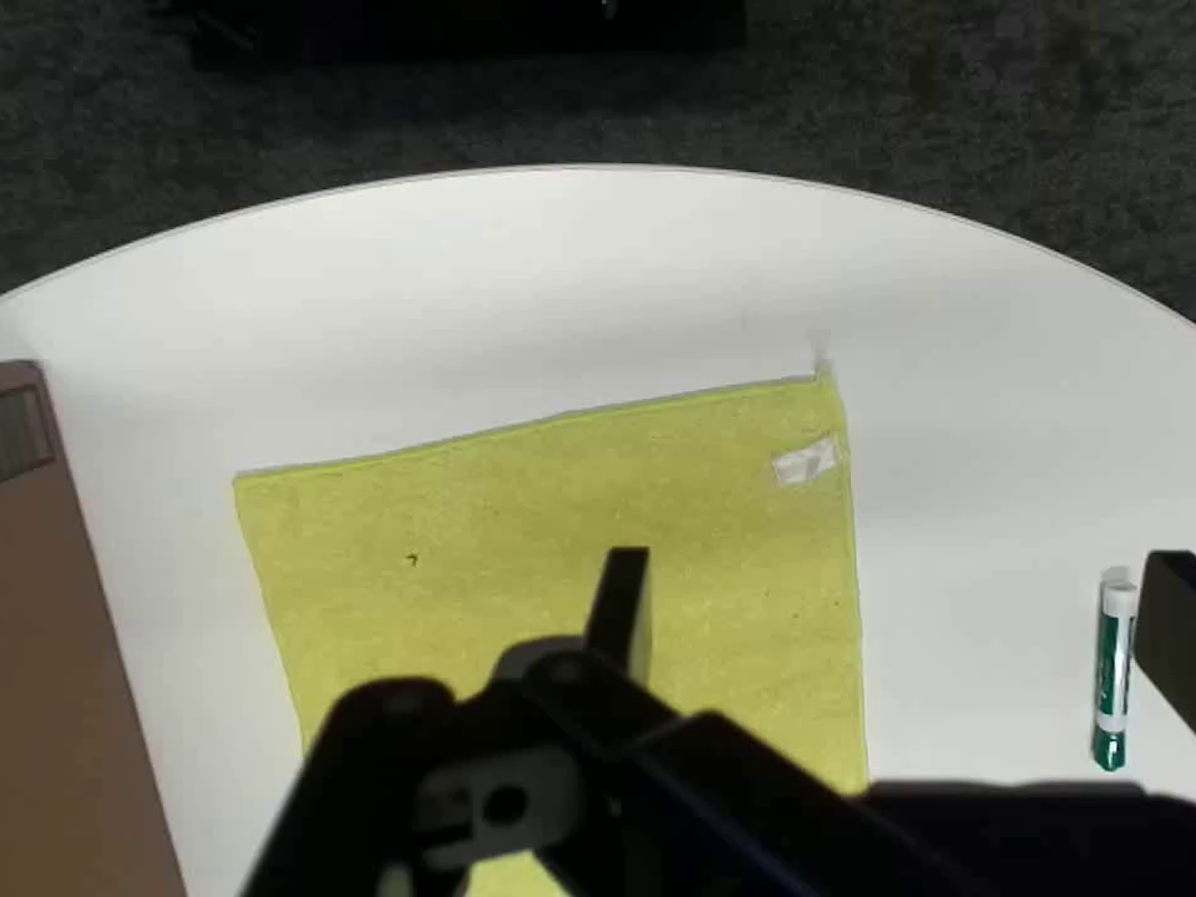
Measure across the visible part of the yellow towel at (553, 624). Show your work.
Actual span: about 31.4 cm
Endpoints: (284, 665), (853, 579)
Span in pixels = sqrt((853 - 284)^2 + (665 - 579)^2) = 575 px
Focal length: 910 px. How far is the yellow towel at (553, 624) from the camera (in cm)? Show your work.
Depth = focal length * actual span / span in pixels = 910 * 31.4 / 575 = 49.7 cm
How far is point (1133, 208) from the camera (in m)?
1.289
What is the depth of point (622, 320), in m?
0.469
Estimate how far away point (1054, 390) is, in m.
0.513
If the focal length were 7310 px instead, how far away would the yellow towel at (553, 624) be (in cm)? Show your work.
Depth = focal length * actual span / span in pixels = 7310 * 31.4 / 575 = 399.2 cm
